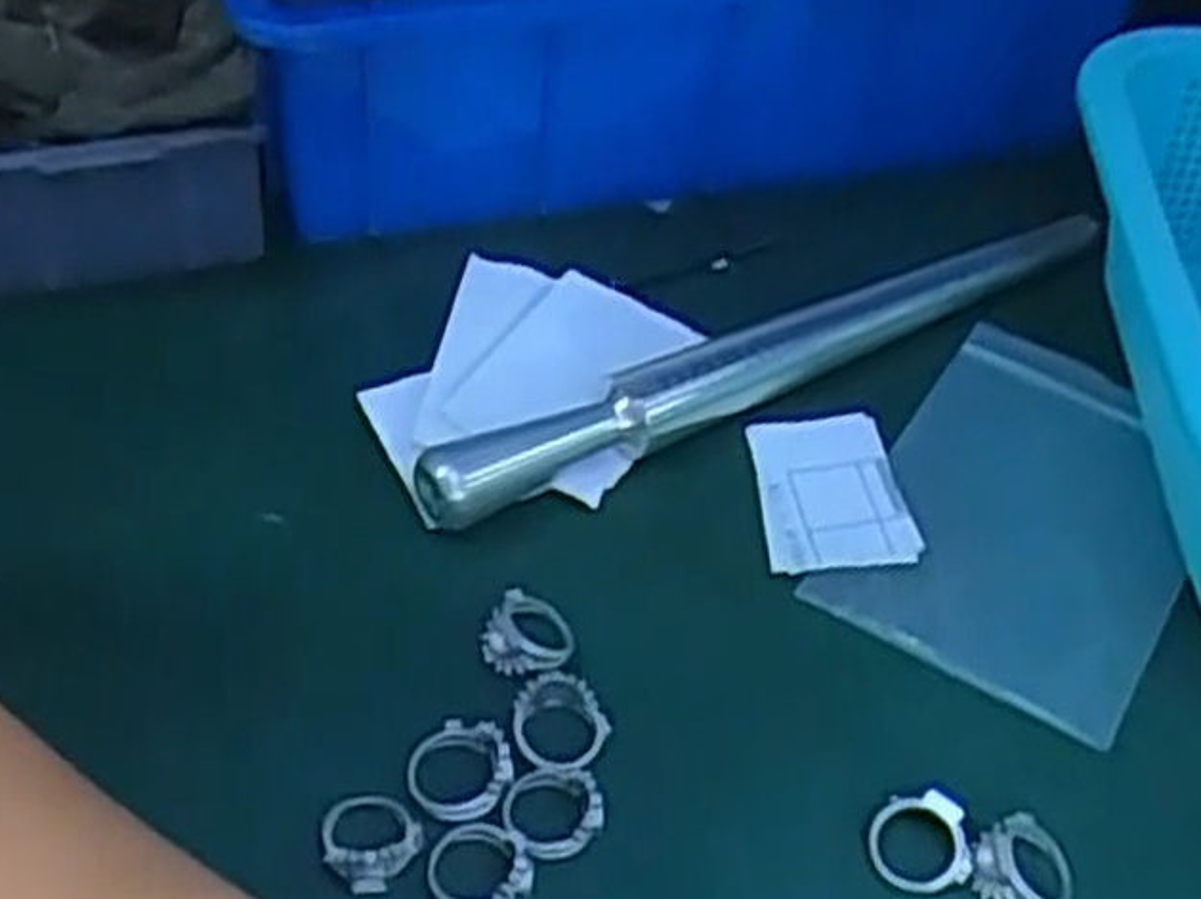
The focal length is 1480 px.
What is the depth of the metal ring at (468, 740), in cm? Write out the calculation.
Edges: (405, 770), (514, 770)
Actual size: about 2.5 cm
Apparent size = 514 - 405 = 109 px
Depth = focal length * actual size / apparent size = 1480 * 2.5 / 109 = 33.9 cm
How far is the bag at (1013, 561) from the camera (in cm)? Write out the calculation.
Edges: (890, 454), (1177, 600)
Actual size: about 8.5 cm
Apparent size = sqrt((1177 - 890)^2 + (600 - 454)^2) = 322 px
Depth = focal length * actual size / apparent size = 1480 * 8.5 / 322 = 39.1 cm
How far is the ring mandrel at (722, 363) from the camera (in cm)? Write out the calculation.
Edges: (415, 501), (1098, 225)
Actual size: about 20.8 cm
Apparent size = sqrt((1098 - 415)^2 + (501 - 225)^2) = 737 px
Depth = focal length * actual size / apparent size = 1480 * 20.8 / 737 = 41.8 cm
